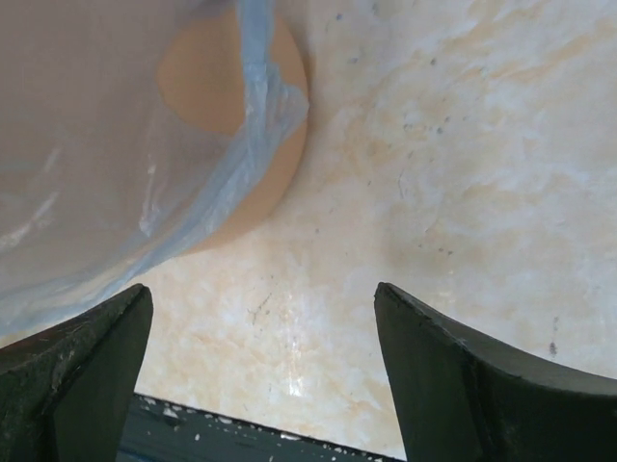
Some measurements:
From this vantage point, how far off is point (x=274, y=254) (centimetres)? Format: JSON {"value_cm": 32.3}
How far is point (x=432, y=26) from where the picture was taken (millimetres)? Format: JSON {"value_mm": 265}
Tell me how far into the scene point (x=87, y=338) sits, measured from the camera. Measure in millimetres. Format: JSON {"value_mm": 91}
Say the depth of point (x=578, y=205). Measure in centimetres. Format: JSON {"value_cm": 23.5}
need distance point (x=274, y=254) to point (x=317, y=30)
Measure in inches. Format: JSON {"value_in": 6.6}
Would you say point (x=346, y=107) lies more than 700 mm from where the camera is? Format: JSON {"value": false}
